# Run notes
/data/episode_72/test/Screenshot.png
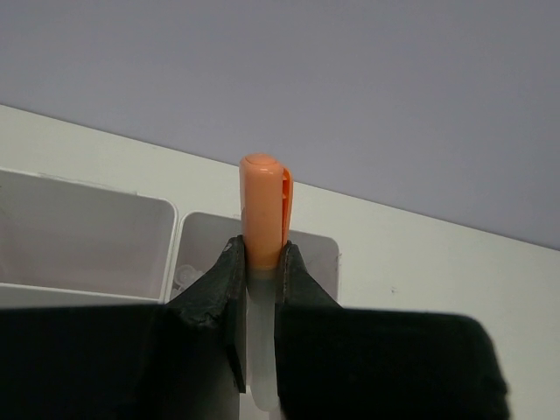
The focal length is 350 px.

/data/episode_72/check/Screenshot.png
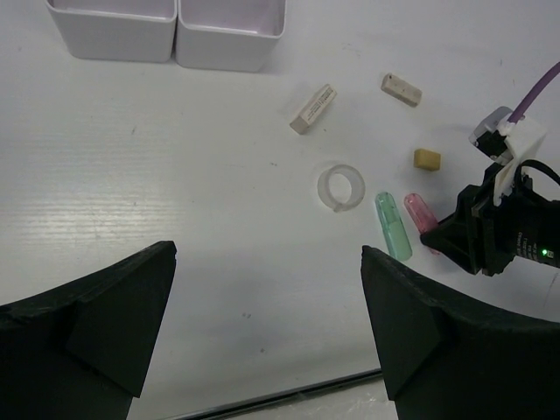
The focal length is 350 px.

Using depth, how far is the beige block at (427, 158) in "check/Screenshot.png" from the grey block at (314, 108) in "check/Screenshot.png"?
Approximately 17.0 centimetres.
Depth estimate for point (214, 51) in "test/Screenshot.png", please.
33.0 centimetres from the camera.
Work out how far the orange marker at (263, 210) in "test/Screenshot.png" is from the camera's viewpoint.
Approximately 12.3 centimetres.
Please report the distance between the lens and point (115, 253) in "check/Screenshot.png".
It's about 31.1 centimetres away.
